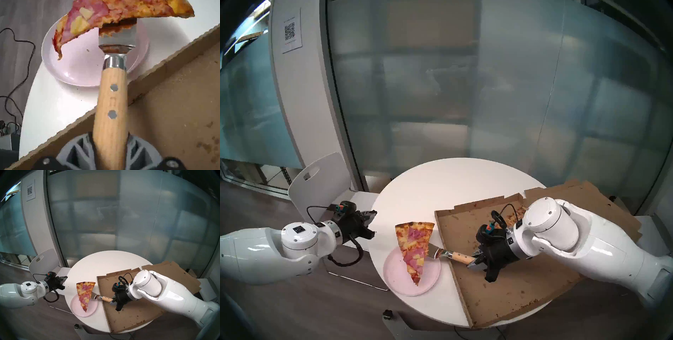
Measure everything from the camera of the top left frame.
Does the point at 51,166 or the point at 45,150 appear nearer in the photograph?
the point at 51,166

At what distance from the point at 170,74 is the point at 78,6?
0.512 feet

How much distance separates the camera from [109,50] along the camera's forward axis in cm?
15.1

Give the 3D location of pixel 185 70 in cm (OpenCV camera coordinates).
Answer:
(11.8, -2.3, 22.6)

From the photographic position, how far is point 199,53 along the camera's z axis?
233 millimetres

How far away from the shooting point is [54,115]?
0.218 meters

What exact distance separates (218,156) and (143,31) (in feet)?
0.718

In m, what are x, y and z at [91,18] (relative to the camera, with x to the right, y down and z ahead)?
(-0.021, -0.076, 0.166)

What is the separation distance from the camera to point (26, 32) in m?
1.427

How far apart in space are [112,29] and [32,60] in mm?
1299

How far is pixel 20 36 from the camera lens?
4.648 feet

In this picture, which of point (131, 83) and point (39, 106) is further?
point (39, 106)

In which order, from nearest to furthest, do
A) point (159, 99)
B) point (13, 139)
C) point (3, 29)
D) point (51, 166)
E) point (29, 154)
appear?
point (51, 166) → point (29, 154) → point (159, 99) → point (13, 139) → point (3, 29)

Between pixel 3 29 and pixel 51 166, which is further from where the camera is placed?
pixel 3 29

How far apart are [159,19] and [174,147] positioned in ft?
0.773

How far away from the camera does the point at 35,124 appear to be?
0.214 m

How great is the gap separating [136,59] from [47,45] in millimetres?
163

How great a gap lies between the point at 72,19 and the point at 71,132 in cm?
13.4

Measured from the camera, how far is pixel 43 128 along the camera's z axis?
0.211 m

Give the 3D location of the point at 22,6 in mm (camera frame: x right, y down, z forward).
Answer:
(-1059, -972, 1665)

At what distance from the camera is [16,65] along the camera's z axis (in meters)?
1.253

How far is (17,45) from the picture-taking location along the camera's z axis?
1.361 metres

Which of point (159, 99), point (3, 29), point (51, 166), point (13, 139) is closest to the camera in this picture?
point (51, 166)
